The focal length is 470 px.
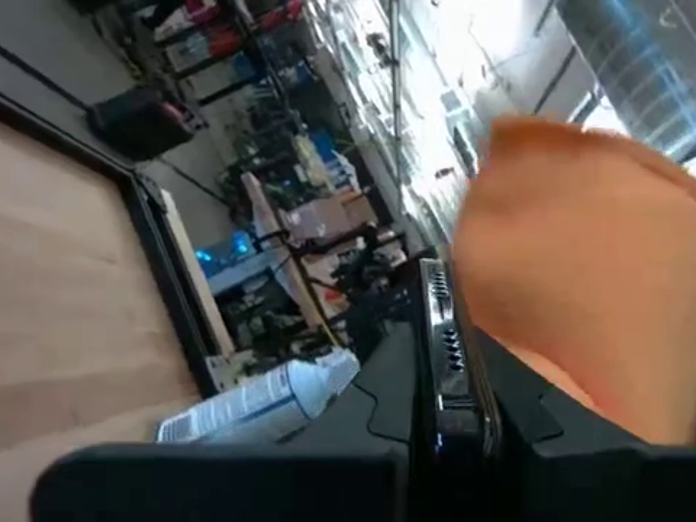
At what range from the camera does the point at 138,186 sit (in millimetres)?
707

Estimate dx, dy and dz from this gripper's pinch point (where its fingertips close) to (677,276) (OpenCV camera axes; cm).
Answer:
(9.1, -1.5, 3.9)

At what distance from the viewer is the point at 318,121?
17.333 ft

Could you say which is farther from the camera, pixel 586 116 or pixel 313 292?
pixel 586 116

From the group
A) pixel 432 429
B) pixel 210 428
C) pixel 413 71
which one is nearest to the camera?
pixel 432 429

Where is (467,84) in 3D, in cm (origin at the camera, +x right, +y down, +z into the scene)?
(115.8, -170.0, 445.2)

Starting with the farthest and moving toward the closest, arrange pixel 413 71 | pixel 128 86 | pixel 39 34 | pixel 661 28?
pixel 413 71
pixel 128 86
pixel 39 34
pixel 661 28

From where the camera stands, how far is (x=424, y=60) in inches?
192.34

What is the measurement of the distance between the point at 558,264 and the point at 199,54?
527.6 centimetres

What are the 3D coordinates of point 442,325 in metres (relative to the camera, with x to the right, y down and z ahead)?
(0.019, 0.013, 0.095)

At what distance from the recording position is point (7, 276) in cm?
41.2

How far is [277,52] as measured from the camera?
204.46 inches

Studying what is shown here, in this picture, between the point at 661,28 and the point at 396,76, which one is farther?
the point at 396,76

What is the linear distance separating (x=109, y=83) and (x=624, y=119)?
334.5 cm

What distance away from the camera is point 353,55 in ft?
16.956

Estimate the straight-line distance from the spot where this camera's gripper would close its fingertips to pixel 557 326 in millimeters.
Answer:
63

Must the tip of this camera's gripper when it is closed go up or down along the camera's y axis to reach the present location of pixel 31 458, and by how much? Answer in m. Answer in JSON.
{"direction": "down", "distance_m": 0.121}

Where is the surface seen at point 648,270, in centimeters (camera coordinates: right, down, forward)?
(10.1, 0.3, 14.8)

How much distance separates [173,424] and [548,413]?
0.498 meters

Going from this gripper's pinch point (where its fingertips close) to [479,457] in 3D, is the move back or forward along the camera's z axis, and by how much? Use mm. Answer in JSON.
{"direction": "back", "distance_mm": 42}

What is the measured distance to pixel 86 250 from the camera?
540 mm

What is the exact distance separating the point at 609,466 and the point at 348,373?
464 millimetres

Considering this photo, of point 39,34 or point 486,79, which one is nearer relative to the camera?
point 39,34

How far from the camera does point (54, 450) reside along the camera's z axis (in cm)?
37.1

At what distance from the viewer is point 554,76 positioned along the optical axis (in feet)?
11.134

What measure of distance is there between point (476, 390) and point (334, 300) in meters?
2.502

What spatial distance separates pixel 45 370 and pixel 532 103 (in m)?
4.059
